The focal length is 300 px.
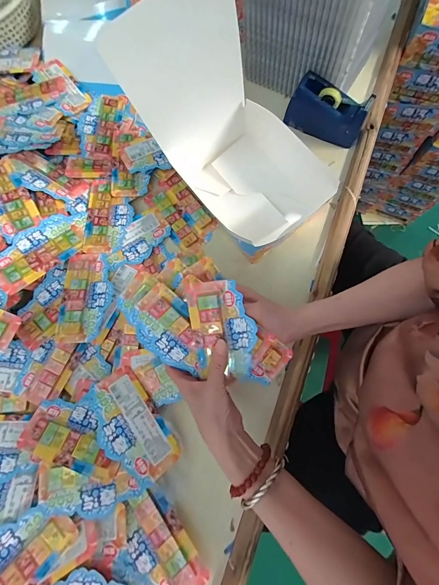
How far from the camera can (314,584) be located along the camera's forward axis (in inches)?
12.83

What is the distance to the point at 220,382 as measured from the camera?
14.77 inches

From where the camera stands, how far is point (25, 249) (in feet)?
1.528

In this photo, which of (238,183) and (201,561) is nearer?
(201,561)

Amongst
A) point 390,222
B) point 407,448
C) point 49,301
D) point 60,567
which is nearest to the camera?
point 407,448

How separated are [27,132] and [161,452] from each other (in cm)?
59.2

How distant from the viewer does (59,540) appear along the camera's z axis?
414 mm

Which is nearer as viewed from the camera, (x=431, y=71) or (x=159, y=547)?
(x=159, y=547)

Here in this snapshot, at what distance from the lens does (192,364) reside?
1.367ft

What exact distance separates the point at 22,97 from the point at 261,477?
2.434 feet

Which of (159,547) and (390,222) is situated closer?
(159,547)

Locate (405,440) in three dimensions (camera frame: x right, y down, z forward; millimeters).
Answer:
(161, 123, 283)

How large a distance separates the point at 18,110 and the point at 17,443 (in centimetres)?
57.3

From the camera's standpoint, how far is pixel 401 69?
0.558 meters

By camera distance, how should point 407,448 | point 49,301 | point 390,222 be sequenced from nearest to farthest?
point 407,448
point 49,301
point 390,222

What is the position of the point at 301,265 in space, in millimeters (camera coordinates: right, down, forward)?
(137, -53, 499)

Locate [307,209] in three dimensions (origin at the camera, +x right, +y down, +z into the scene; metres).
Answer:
(0.152, -0.151, 0.501)

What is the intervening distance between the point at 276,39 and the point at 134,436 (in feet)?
2.129

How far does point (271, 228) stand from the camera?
502 millimetres

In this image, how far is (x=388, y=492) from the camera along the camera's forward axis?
0.938 feet

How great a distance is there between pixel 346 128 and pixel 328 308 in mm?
321

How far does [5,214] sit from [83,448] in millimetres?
375

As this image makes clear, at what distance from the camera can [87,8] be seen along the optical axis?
519mm
